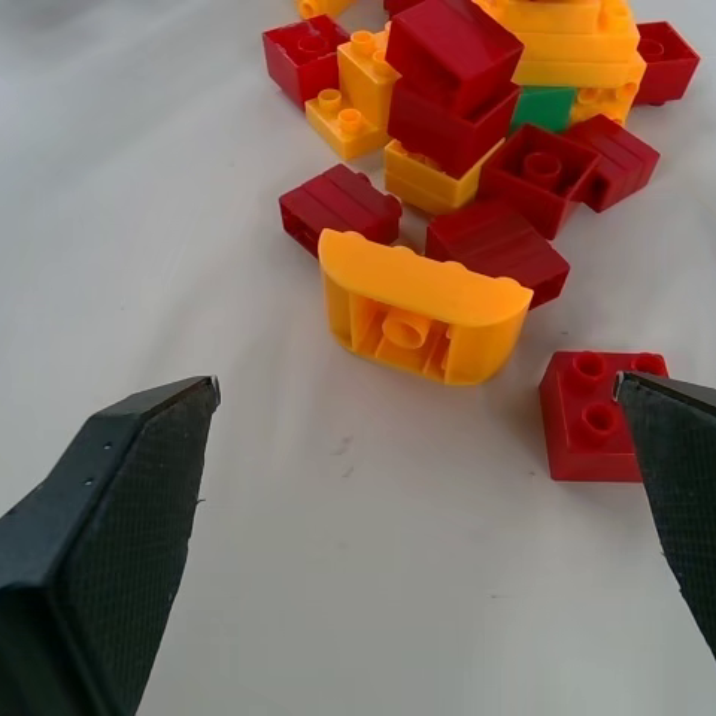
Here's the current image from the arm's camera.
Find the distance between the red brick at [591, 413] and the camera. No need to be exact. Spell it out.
Fifteen centimetres

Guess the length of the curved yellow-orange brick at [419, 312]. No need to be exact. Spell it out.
Five centimetres

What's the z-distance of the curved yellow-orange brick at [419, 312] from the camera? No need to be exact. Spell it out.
Fifteen centimetres

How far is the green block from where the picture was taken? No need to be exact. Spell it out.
Twenty-one centimetres

